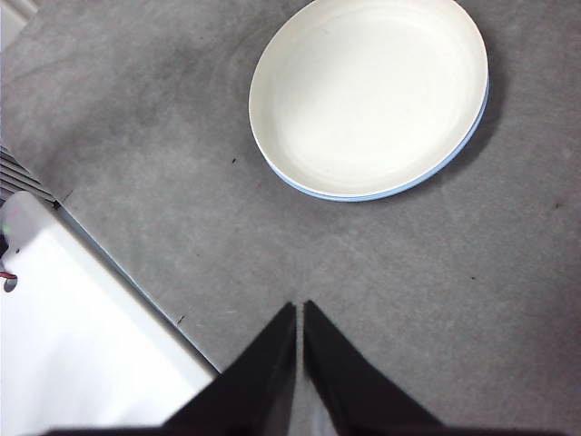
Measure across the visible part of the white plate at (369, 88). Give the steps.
Physical size: about 20.2 cm
Edges: (250, 100), (486, 100)
Apparent size = 486 - 250 = 236 px
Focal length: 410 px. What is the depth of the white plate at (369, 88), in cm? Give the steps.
Depth = focal length * physical size / apparent size = 410 * 20.2 / 236 = 35.1 cm
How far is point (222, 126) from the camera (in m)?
0.43
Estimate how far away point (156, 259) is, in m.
0.40
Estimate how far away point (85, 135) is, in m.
0.49
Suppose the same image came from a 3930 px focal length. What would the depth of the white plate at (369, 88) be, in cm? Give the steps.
Depth = focal length * physical size / apparent size = 3930 * 20.2 / 236 = 336.4 cm
